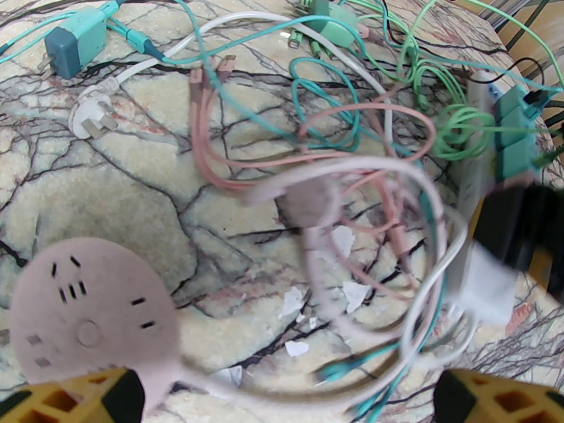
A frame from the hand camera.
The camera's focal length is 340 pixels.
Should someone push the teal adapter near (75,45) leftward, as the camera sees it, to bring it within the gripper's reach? No
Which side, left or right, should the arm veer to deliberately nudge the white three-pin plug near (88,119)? Left
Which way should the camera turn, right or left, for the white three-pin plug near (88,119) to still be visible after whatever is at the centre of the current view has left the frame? Left
